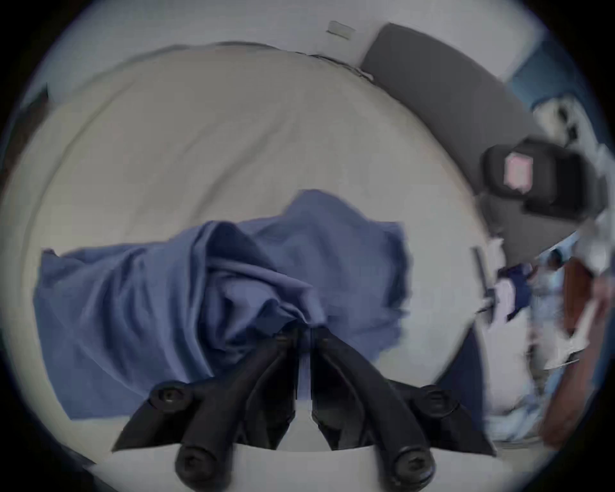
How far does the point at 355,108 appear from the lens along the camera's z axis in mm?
396

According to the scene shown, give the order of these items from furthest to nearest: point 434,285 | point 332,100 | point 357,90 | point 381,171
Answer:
point 357,90 > point 332,100 > point 381,171 > point 434,285

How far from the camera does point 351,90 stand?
0.487 m

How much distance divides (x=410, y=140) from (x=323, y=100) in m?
0.316

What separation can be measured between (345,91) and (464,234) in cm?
57.3

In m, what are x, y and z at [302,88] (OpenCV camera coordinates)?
(-0.012, -0.398, 0.346)

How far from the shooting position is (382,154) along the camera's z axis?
0.331 m

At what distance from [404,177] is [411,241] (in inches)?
5.93

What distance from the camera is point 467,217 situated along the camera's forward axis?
43.0cm

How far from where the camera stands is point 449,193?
1.397ft

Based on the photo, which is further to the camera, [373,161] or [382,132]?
[382,132]

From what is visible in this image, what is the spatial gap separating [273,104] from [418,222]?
343 mm

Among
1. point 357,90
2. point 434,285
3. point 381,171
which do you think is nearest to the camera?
point 434,285

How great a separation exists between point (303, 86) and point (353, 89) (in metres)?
0.303

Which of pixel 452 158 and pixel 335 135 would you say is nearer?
pixel 335 135

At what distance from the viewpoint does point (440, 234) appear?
0.312 meters

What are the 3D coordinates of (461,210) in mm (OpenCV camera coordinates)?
(480, -114, 428)

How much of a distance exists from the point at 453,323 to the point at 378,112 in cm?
63.3

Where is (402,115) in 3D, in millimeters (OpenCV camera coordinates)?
(412, -573, 590)

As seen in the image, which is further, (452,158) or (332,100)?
(452,158)

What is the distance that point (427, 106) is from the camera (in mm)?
576

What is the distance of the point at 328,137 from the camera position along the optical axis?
0.906 feet

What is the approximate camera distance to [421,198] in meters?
0.327
